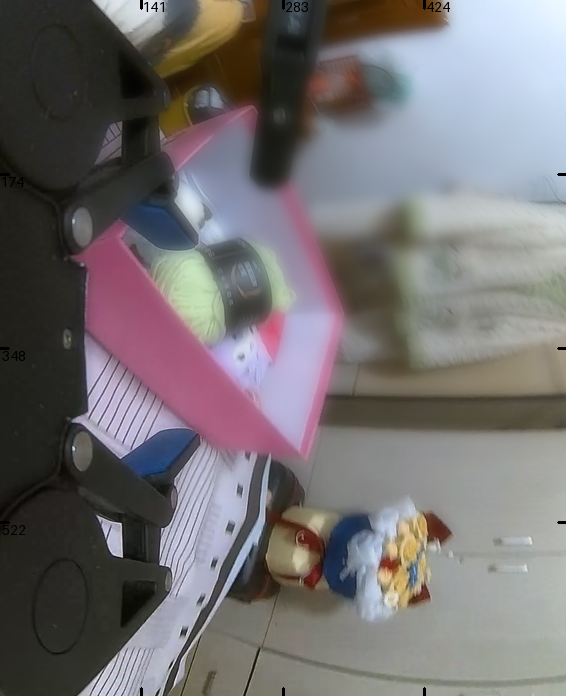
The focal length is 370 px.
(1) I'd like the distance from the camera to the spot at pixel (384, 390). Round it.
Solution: 125 cm
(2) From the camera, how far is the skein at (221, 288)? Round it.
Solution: 26 cm
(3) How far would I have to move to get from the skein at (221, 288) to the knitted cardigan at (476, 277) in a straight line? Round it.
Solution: 91 cm
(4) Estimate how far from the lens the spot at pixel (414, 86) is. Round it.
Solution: 110 cm
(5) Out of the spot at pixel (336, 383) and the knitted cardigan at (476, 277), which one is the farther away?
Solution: the spot at pixel (336, 383)
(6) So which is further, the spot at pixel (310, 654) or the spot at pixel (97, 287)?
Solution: the spot at pixel (310, 654)
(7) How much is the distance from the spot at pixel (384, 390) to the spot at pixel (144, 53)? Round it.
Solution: 123 cm
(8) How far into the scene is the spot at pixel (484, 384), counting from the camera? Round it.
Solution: 110 cm
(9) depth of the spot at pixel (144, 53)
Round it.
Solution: 65 cm
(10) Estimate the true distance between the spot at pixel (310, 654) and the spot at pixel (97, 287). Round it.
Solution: 97 cm
